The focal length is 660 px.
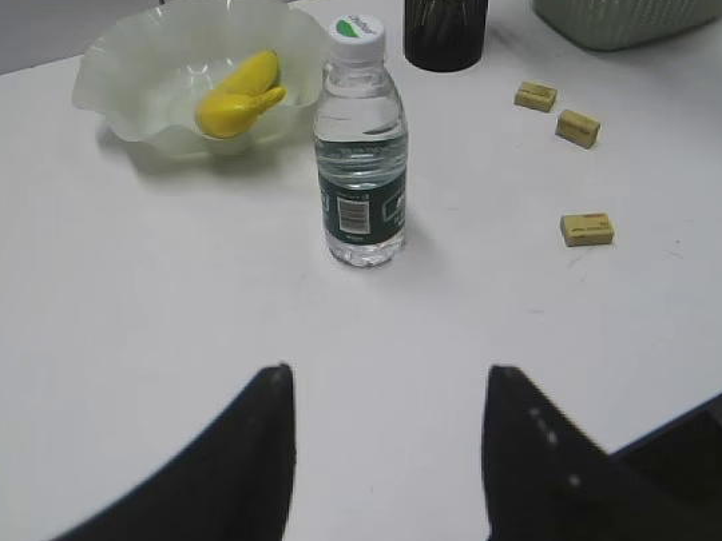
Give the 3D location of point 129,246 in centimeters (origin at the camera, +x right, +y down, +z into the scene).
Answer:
(-17.0, -1.8, 48.7)

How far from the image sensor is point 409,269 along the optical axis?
1.518ft

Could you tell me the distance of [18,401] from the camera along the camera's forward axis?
16.09 inches

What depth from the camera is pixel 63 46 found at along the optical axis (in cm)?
64.7

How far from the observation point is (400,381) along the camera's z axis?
0.41 m

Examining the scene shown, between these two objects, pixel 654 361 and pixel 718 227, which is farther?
pixel 718 227

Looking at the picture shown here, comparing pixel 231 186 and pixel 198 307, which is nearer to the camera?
pixel 198 307

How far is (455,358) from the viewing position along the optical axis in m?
0.41

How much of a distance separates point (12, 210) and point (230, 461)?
1.652ft

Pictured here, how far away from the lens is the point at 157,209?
0.51m

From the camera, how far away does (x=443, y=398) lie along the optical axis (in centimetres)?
39.7

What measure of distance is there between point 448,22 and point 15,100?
40.4 cm

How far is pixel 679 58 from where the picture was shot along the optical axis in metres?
0.62

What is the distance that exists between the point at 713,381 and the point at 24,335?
0.43 m

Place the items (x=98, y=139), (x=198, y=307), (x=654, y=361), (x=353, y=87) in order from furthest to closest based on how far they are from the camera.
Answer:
(x=98, y=139), (x=198, y=307), (x=654, y=361), (x=353, y=87)

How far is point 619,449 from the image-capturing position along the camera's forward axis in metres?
0.38

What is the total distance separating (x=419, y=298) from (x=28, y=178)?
0.34 metres

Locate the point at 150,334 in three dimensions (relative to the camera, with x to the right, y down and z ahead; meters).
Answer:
(-0.137, 0.041, 0.436)

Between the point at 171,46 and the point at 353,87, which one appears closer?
the point at 353,87

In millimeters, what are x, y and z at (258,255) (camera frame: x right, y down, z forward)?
(-74, -11, 476)

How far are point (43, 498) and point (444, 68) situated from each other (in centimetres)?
47.1

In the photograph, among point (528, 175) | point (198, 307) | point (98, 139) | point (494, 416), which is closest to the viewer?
point (494, 416)

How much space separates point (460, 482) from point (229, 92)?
0.32 metres
